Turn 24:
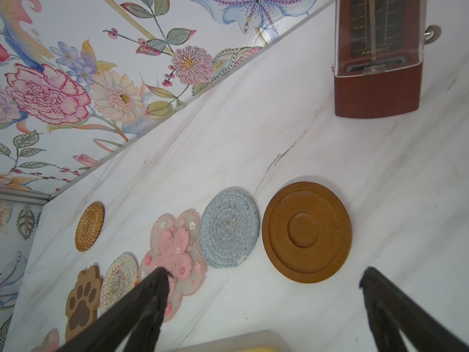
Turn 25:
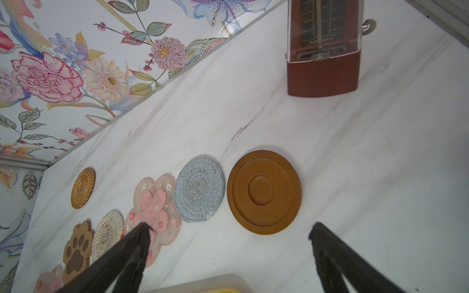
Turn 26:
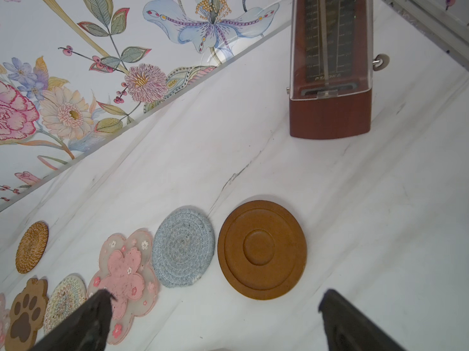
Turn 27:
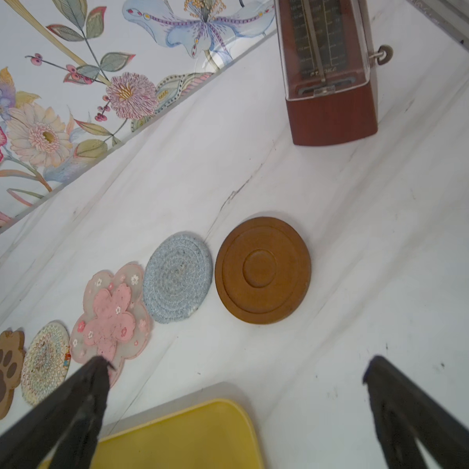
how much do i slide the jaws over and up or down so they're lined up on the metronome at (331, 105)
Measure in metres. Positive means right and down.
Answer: 0.101, -0.067
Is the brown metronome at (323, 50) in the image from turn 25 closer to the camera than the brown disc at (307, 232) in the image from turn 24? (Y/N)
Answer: Y
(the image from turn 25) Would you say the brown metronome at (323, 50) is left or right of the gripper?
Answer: right
